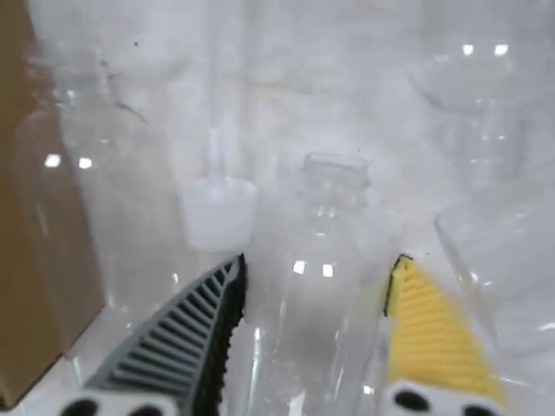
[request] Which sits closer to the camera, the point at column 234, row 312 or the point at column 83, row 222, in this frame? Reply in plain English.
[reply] In this photo, of the point at column 234, row 312 and the point at column 83, row 222, the one closer to the camera is the point at column 234, row 312.
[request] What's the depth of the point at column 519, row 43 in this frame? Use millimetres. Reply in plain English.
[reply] The camera depth at the point at column 519, row 43 is 108 millimetres.
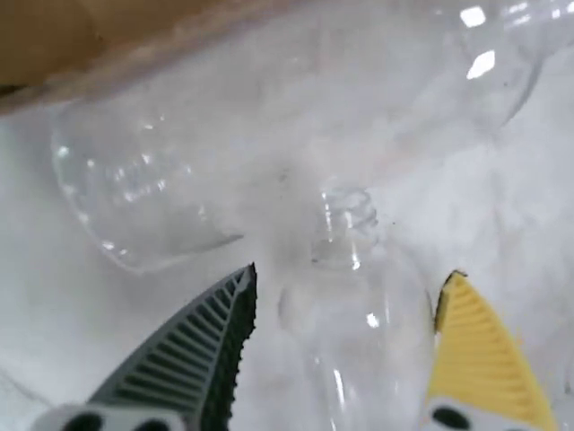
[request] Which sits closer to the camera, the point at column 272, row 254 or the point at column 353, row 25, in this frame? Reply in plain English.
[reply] In this photo, of the point at column 272, row 254 and the point at column 353, row 25, the one closer to the camera is the point at column 353, row 25.
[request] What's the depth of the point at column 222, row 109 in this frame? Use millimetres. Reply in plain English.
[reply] The camera depth at the point at column 222, row 109 is 132 millimetres.
